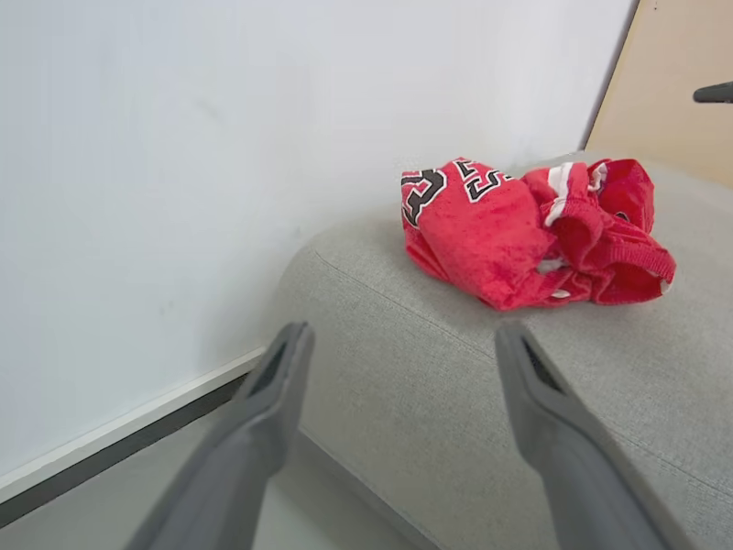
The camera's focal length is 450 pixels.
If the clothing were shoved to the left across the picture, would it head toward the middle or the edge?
the middle
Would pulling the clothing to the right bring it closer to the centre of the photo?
no
